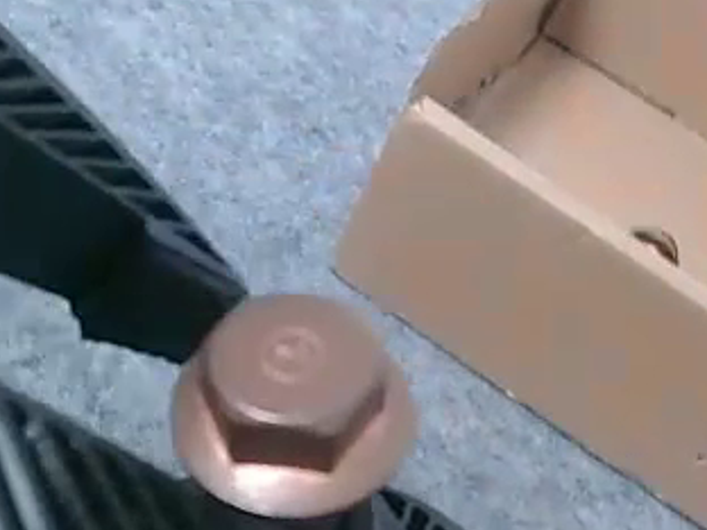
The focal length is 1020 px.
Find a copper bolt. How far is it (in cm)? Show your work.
Position in the image: (293, 402)
Edges: (212, 333), (371, 492)
Size in pixels = sqrt((371 - 212)^2 + (492 - 333)^2) = 225 px
True size: about 1.7 cm
Depth = focal length * true size / size in pixels = 1020 * 1.7 / 225 = 7.7 cm
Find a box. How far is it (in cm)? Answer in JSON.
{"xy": [685, 216], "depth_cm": 38.5}
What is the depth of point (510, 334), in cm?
29.1
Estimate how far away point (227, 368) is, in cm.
7.7
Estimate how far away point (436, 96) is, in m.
0.306
